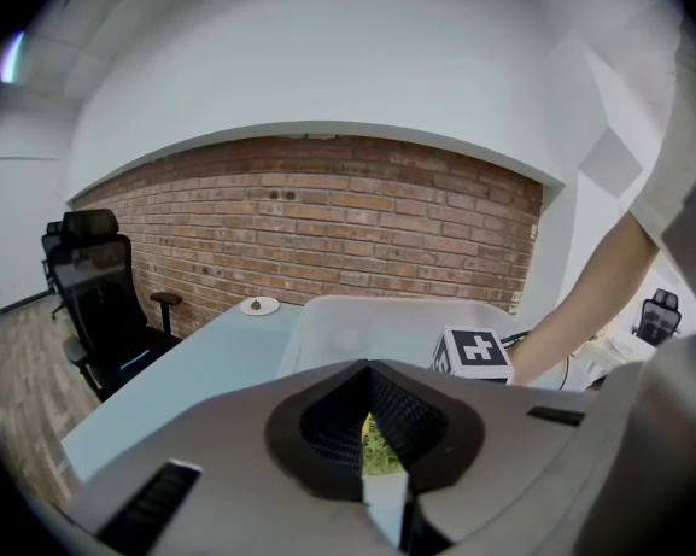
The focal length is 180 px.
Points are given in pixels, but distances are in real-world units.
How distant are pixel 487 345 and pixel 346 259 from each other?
0.56 metres

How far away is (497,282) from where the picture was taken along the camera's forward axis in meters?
0.63

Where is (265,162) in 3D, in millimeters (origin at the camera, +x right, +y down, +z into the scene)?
(-324, -446, 600)

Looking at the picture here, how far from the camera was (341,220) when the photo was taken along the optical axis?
2.090ft

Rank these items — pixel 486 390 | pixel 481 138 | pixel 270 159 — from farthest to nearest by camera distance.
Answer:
pixel 270 159
pixel 481 138
pixel 486 390

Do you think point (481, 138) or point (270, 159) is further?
point (270, 159)

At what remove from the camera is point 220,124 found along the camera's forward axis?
0.46m

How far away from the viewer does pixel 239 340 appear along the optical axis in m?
0.48

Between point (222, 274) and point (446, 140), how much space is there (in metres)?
1.02

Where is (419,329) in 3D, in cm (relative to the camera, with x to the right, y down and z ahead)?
(13.5, 10.0, 32.5)

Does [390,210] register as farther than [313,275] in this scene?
No

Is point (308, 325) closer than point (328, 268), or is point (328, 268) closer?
point (308, 325)

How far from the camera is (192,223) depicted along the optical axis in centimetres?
69.8

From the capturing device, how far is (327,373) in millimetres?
91

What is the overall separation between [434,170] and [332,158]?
0.37m

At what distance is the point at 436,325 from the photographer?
1.060 ft

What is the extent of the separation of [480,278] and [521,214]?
1.093ft

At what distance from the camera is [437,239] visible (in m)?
0.62

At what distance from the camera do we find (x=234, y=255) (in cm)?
71.7

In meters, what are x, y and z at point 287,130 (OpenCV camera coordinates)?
(-0.214, -0.503, 0.504)

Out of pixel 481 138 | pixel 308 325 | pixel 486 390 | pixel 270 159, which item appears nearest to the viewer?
pixel 486 390

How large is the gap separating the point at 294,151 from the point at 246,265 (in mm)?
501

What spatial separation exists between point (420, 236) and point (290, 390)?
654mm
